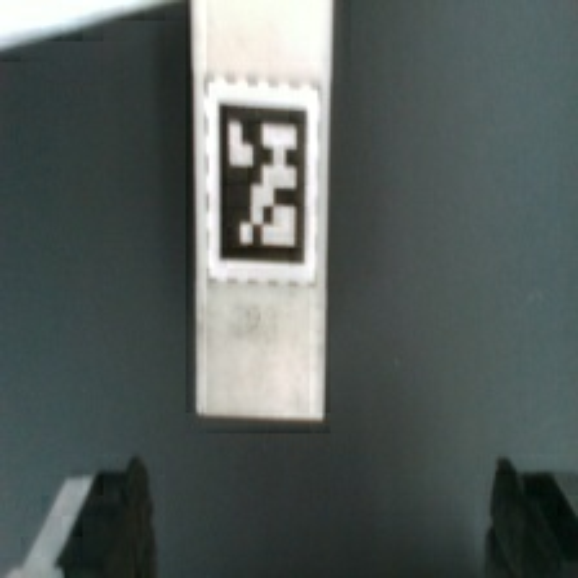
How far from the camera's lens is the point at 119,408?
0.411ft

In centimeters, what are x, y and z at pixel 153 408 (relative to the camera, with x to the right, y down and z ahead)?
(-4.3, 2.2, 12.6)

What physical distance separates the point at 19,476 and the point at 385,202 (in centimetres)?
12.2

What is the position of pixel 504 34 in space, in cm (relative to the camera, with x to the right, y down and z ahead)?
(6.1, -4.1, 11.9)

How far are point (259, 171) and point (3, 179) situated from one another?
3.21 inches

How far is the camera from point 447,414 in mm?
129

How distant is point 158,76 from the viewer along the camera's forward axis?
11.7 centimetres

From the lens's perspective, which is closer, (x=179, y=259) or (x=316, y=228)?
(x=316, y=228)

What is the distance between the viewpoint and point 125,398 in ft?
0.411

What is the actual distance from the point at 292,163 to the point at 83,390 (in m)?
0.080

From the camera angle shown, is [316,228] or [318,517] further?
[318,517]

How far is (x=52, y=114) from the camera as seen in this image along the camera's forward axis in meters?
0.117

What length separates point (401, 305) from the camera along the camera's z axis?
0.410ft

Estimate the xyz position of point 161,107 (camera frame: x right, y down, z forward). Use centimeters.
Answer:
(-3.8, -2.9, 11.8)

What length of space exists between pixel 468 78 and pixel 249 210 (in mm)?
72

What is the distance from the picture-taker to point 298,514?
0.426 feet

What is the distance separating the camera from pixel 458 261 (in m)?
0.124

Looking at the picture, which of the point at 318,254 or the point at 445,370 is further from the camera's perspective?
the point at 445,370

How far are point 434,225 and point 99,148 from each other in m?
0.100

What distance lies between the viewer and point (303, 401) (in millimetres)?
94
